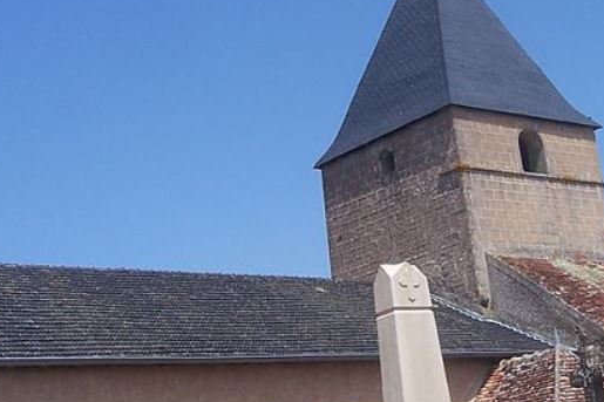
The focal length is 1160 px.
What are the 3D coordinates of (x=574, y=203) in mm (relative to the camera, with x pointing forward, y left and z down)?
(26217, -6201, 50)

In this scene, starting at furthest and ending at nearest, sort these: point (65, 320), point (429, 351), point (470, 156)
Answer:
point (470, 156)
point (65, 320)
point (429, 351)

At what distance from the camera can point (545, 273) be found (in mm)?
23793

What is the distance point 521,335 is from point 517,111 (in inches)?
240

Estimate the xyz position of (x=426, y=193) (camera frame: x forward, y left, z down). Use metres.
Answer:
(25.43, -2.73, -0.16)

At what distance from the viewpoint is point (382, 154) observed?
26.7 meters

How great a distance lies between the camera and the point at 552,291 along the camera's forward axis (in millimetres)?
22712

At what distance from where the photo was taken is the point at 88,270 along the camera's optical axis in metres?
19.9

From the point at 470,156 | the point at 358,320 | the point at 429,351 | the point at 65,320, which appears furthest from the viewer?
the point at 470,156

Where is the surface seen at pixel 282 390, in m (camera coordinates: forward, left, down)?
(18.09, 0.31, 2.95)

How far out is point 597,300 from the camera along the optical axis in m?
22.8

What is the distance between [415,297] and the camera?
10.7m

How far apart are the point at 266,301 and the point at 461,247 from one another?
550 cm

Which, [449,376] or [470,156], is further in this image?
[470,156]

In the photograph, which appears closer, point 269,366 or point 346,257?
point 269,366

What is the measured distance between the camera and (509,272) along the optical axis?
2357cm

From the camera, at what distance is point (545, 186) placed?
2587cm

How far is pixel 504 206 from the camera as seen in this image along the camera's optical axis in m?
24.9

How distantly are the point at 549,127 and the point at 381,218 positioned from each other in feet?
14.6

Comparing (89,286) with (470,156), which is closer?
(89,286)

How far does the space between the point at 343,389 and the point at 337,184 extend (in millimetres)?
9628

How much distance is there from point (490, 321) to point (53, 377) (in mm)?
9957

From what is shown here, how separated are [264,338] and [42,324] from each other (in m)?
3.55
